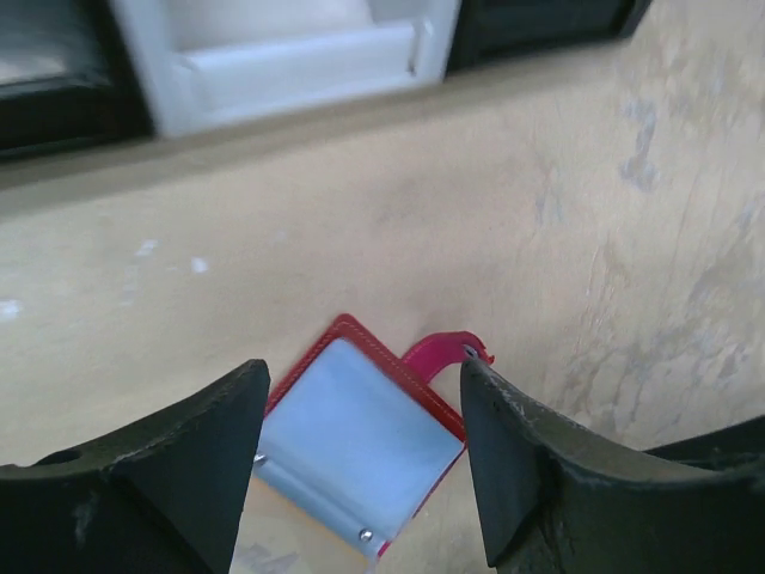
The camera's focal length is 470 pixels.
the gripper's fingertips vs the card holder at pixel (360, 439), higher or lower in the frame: Higher.
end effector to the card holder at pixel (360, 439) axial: 2 centimetres.
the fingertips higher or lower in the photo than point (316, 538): Higher.
